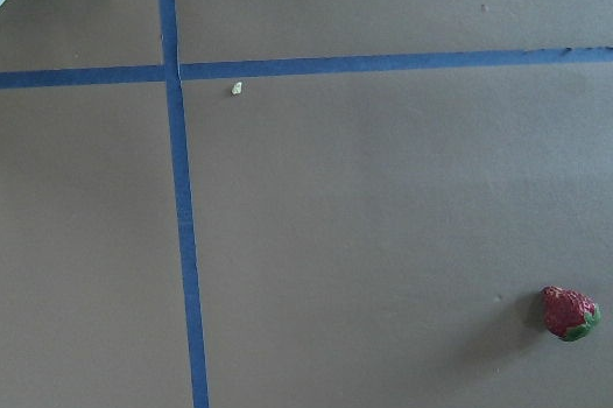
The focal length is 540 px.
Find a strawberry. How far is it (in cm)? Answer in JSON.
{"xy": [572, 315], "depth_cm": 34.5}
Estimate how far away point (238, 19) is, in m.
0.335
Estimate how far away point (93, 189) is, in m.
0.334
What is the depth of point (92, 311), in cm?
33.9
